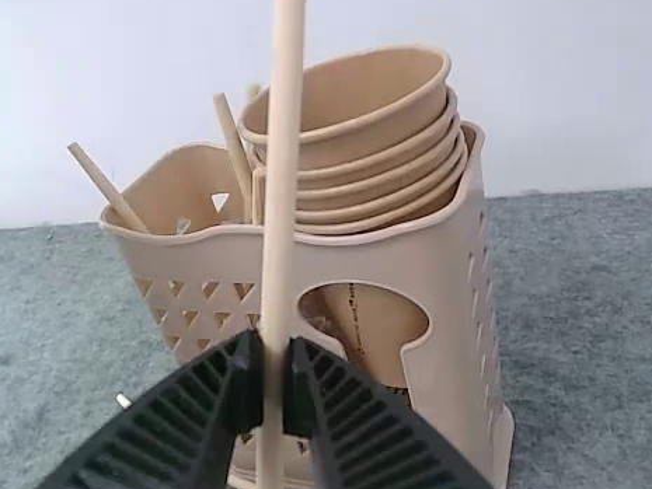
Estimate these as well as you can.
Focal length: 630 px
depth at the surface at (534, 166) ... 49.3 cm
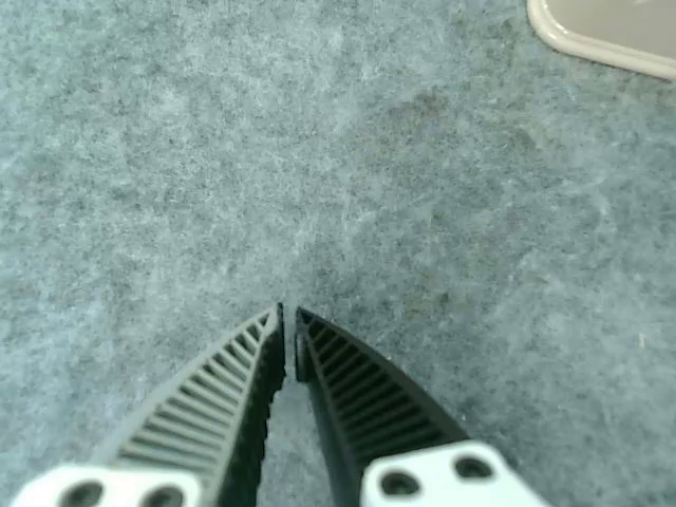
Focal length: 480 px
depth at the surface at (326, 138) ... 18.2 cm
